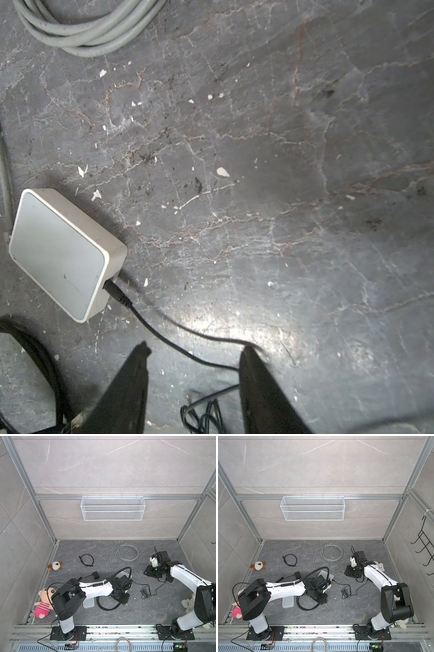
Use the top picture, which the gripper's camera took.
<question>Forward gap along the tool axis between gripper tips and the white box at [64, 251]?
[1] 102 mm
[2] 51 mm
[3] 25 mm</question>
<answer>1</answer>
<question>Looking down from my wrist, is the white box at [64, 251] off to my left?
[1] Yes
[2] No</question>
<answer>1</answer>
